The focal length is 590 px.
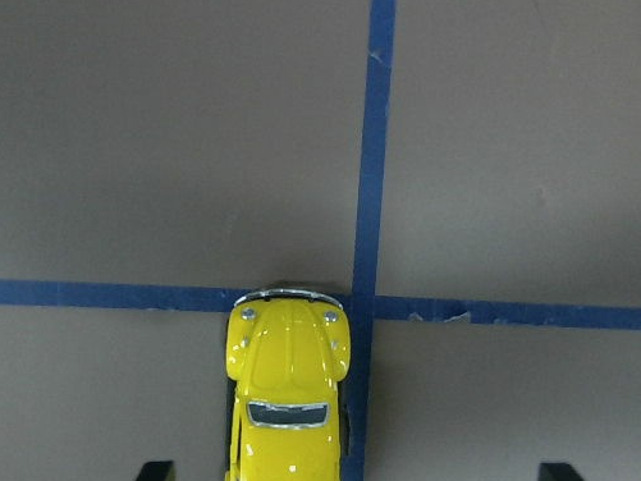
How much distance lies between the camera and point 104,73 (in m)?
0.229

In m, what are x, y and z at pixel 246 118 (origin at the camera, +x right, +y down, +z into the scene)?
(-0.029, -0.048, 0.236)

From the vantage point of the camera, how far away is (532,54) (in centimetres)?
24.7

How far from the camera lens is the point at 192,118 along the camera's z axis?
23.4 cm

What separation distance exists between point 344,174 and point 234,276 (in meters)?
0.061

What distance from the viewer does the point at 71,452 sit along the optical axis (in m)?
0.237

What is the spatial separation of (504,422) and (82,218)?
0.644 ft

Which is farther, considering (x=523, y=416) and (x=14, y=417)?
(x=523, y=416)

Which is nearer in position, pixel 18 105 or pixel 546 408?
pixel 18 105

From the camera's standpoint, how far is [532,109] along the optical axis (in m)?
0.249

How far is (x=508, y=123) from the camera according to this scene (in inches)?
9.77

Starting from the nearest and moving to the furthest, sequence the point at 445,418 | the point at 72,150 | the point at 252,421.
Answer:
the point at 252,421, the point at 72,150, the point at 445,418

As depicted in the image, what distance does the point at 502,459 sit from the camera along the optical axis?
0.846 feet

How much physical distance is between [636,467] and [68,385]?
249 mm

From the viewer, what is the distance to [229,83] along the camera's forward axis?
0.235 m

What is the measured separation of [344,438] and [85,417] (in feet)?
0.350

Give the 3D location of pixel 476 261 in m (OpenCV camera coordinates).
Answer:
(0.065, 0.009, 0.250)

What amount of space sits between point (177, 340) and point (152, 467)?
4.12 inches

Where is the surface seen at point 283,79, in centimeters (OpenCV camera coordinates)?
(-1.5, -6.3, 23.7)

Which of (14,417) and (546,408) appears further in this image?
(546,408)

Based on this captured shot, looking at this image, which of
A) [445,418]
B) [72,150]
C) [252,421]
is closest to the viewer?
[252,421]

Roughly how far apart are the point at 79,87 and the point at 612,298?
23.6 cm

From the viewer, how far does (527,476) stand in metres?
0.260
